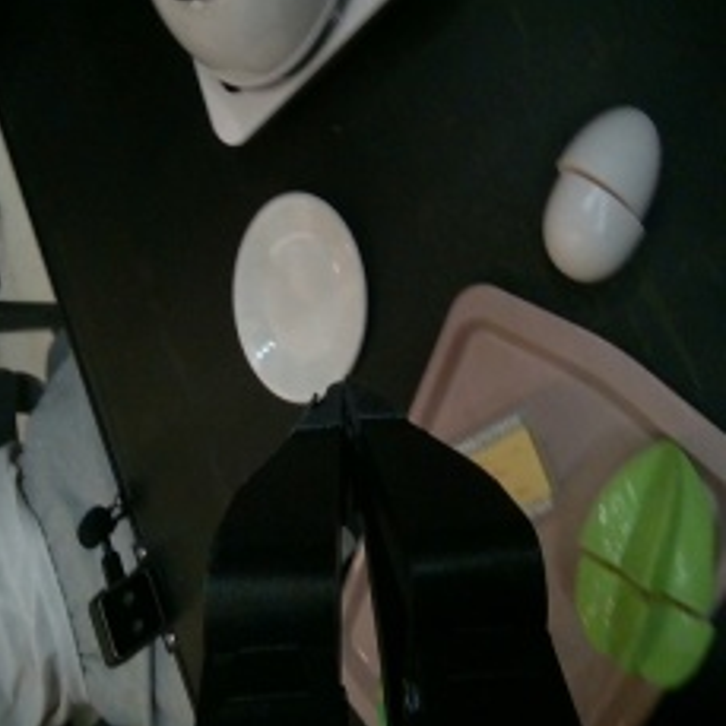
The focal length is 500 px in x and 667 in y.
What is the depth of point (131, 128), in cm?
39.7
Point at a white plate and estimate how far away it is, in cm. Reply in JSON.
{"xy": [299, 283], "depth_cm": 32.2}
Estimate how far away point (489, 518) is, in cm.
7.8
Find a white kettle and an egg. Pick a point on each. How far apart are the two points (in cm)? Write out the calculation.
White kettle: at (252, 14), depth ≈ 25.4 cm
Egg: at (603, 191), depth ≈ 21.3 cm
Gap in the image plane ≈ 17.6 cm
Depth gap = 25.4 − 21.3 = 4.1 cm
Total distance = √(gap in the image plane² + depth gap²) = √(17.6² + 4.1²) = 18.1 cm
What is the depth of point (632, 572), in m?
0.227
